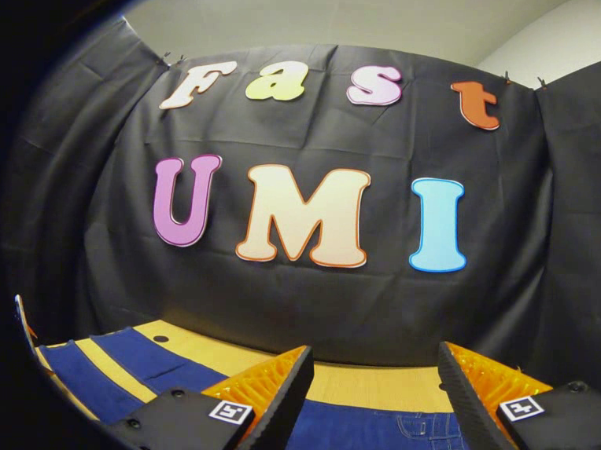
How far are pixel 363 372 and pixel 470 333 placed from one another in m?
0.363

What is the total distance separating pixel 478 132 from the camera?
67.9 centimetres

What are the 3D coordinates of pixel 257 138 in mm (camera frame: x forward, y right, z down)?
(790, -159, -321)

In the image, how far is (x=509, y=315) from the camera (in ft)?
1.804

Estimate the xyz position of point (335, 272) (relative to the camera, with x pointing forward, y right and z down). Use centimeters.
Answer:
(66.4, 9.2, 14.7)

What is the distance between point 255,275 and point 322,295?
0.204 meters

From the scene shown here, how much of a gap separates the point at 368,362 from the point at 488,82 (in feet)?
4.584

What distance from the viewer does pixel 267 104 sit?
2.709ft

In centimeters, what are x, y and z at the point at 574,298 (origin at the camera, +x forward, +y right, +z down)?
(39.3, 83.5, 27.0)

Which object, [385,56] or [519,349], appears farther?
[385,56]

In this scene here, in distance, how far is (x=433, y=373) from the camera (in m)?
0.533

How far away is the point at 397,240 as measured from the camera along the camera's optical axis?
0.645m

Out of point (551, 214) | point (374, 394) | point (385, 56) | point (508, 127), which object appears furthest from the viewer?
point (385, 56)

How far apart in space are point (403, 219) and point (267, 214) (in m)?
0.388

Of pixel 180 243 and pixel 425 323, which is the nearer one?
pixel 425 323

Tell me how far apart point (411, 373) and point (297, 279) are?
0.457 meters

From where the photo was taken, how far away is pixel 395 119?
73.7cm

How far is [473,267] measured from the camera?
0.582 meters

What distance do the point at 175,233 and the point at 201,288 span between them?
21.7 cm

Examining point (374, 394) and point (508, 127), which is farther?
point (508, 127)

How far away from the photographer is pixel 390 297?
0.624 m

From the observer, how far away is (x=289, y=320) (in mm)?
681

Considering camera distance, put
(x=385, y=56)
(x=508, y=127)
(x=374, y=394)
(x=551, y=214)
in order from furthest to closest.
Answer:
(x=385, y=56) > (x=508, y=127) > (x=551, y=214) > (x=374, y=394)
